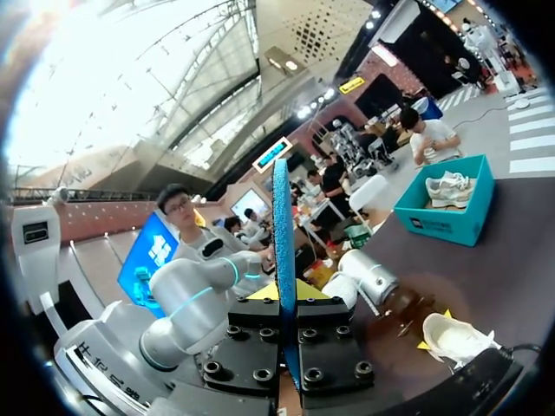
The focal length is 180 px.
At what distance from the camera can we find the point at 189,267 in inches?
12.82

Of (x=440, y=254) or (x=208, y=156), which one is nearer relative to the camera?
(x=440, y=254)

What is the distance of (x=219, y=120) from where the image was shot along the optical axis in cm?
570.5

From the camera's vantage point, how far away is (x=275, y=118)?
21.989 feet

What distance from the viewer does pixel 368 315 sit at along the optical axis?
518 millimetres

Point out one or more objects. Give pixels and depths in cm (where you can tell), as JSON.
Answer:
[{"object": "insole", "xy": [282, 251], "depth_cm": 8.7}, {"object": "shoe", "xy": [455, 333]}]

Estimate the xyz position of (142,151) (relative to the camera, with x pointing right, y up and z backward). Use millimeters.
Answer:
(-4369, 1843, -3878)

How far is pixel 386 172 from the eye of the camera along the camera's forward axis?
3.662 m

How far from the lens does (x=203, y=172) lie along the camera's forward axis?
6600mm

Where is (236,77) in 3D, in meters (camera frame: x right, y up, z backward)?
(-1.839, 4.662, -4.804)

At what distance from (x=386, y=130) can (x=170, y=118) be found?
6.461 metres

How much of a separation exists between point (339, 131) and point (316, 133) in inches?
95.02

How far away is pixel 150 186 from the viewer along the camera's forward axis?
4.650m

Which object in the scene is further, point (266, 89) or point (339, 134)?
point (266, 89)

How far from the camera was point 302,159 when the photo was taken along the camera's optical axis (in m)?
6.999

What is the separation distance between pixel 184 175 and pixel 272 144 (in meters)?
3.757

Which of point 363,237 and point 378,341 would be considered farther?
point 363,237

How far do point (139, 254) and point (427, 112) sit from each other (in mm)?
4020
